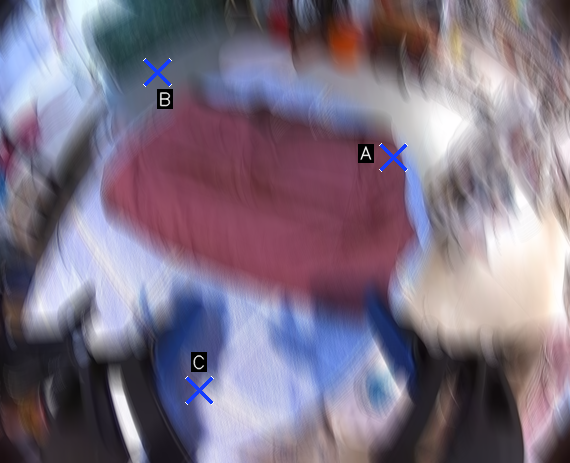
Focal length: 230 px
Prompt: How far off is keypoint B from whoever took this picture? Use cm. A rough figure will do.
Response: approx. 131 centimeters

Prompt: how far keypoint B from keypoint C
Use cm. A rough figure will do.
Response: approx. 211 centimeters

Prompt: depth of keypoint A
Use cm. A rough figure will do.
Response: approx. 30 centimeters

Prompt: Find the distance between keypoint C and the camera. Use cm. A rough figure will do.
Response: approx. 27 centimeters

